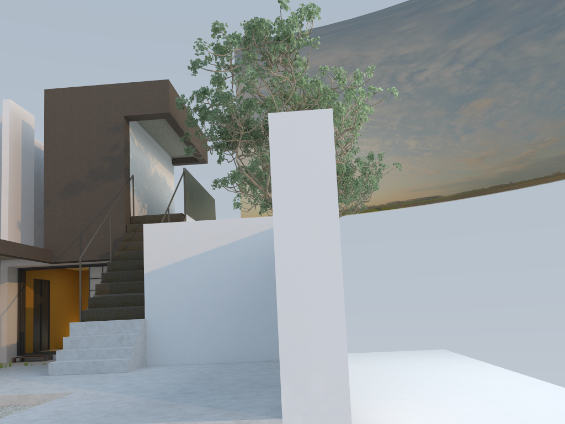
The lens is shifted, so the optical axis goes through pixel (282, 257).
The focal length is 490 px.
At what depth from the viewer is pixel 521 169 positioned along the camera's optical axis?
1772cm

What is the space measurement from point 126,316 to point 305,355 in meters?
5.17

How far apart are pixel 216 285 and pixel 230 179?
434cm

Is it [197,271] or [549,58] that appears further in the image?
[549,58]

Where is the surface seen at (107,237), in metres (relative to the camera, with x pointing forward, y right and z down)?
(10.06, -3.62, -0.42)

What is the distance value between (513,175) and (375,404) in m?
13.6

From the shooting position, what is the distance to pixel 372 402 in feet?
25.4

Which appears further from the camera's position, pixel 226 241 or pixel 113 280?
pixel 113 280

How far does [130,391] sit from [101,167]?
6.50 metres

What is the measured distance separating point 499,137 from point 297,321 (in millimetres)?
17574

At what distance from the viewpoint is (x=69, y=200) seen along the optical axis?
33.5 ft

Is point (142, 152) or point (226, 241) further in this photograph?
point (142, 152)

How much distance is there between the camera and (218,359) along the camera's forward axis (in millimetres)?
7523

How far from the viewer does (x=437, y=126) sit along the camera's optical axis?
19.8 m

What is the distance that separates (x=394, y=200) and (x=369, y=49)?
6841 millimetres

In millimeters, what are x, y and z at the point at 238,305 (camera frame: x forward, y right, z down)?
(7590, -692, 731)

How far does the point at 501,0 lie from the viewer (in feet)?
60.6

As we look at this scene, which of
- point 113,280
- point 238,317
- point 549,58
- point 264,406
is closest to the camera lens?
point 264,406

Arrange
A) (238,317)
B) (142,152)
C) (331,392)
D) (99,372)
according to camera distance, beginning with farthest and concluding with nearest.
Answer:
(142,152) > (238,317) > (99,372) > (331,392)

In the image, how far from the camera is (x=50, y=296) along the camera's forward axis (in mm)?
12108

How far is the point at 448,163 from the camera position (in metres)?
19.4

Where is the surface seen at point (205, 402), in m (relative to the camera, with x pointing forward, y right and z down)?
(4.24, -0.67, 1.25)

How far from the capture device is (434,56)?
788 inches
